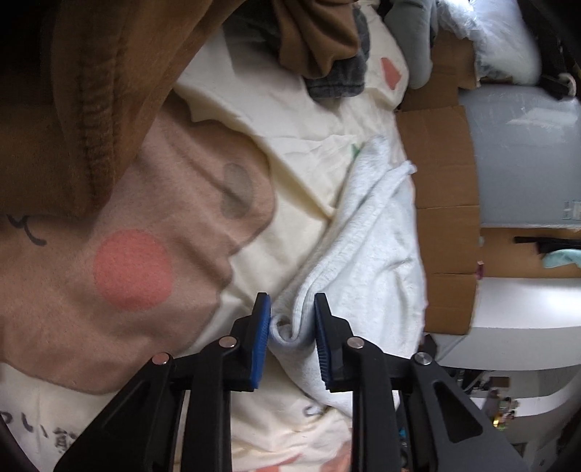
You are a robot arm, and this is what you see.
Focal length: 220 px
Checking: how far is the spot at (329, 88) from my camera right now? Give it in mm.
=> around 173 millimeters
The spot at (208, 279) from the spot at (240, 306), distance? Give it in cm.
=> around 2.8 centimeters
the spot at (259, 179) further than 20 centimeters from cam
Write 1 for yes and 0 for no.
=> 0
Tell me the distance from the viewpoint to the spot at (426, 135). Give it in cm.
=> around 49.0 centimeters
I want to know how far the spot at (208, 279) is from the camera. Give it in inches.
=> around 4.3 inches
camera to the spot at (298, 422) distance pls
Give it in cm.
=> around 15.4 centimeters
